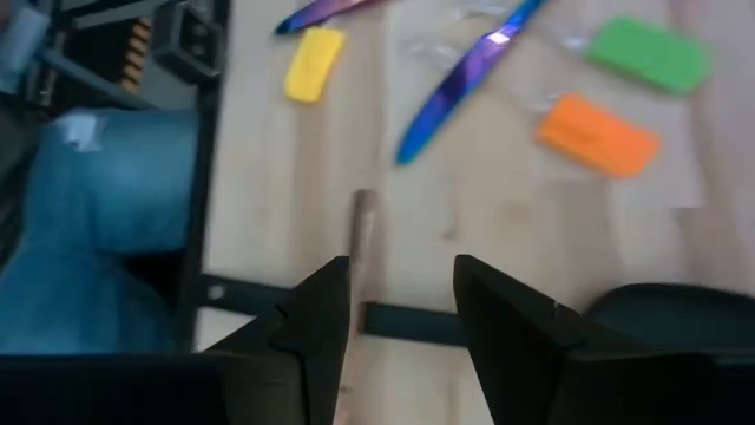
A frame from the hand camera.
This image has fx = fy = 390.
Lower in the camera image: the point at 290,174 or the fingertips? In the camera image, the fingertips appear lower than the point at 290,174.
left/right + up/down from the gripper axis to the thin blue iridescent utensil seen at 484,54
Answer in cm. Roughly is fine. It's 6 cm right and 6 cm up.
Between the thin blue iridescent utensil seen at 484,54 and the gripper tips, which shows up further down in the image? The gripper tips are further down in the image.
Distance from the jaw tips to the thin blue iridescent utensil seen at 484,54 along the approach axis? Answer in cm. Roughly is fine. 18 cm in the pointing direction.
